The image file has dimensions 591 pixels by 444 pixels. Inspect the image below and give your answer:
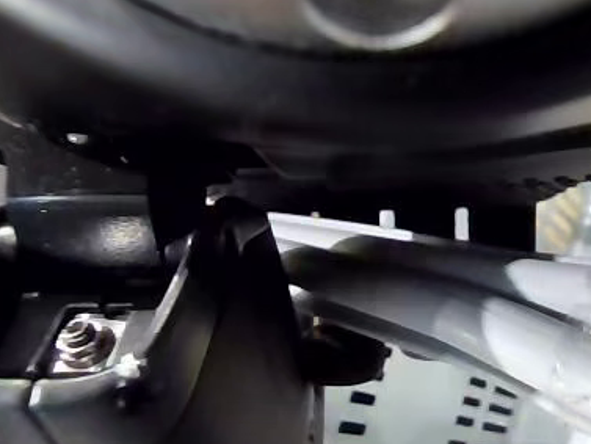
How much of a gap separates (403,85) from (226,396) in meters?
0.049

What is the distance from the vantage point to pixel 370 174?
0.220 ft

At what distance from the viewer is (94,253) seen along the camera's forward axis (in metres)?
0.068

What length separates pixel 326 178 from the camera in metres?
0.070

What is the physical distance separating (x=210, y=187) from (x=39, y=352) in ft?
0.107

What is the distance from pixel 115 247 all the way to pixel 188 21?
32mm

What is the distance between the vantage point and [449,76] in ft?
0.168

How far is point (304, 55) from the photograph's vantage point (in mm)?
52

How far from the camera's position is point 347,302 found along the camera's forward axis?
9.0cm

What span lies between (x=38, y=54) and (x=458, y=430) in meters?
0.290

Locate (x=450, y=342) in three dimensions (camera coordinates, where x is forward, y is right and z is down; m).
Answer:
(0.076, 0.026, 0.020)

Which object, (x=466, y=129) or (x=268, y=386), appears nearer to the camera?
(x=466, y=129)

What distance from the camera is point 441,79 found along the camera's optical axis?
0.051 meters

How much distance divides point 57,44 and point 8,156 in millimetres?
24

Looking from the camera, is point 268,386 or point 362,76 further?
point 268,386

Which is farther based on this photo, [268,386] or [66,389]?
[268,386]

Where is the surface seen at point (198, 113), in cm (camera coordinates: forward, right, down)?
(5.5, -1.1, -1.2)

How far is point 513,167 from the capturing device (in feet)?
0.215

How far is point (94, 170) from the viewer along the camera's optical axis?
0.065m

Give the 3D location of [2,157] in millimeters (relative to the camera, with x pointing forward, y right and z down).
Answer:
(71, -40, -9)

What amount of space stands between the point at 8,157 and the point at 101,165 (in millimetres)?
13
